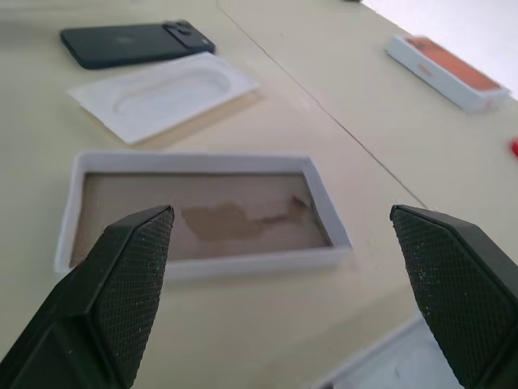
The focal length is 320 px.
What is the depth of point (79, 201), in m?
0.219
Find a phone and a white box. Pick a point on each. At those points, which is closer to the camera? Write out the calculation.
Phone: pixel (171, 40), depth ~ 39.6 cm
White box: pixel (461, 83), depth ~ 48.4 cm
Depths: 39.6 < 48.4
Closer: phone
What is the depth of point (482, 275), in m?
0.062
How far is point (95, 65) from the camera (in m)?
0.325
